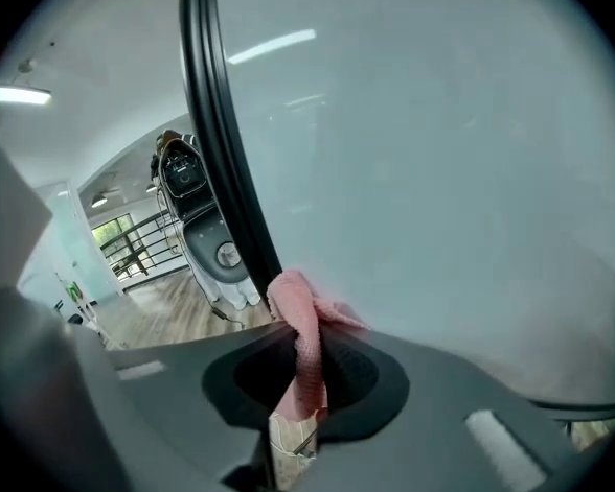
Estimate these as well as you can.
**What's the depth of the pink cloth at x=299, y=325 in this frame (meters)? Answer in JSON.**
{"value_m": 0.095}

**The spot at x=389, y=325 further away than the spot at x=245, y=195? Answer in JSON.**
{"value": false}

**Which one's further back, the spot at x=198, y=118 or the spot at x=223, y=303? Answer in JSON.**
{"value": "spot at x=223, y=303"}

**How far is the spot at x=206, y=121 from me, looking through this camera (meters)? Answer in JSON.**
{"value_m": 0.074}

**In the actual world, the pink cloth at x=299, y=325 is how far from the spot at x=389, y=325 (meters)? Answer in JSON.**
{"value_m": 0.054}

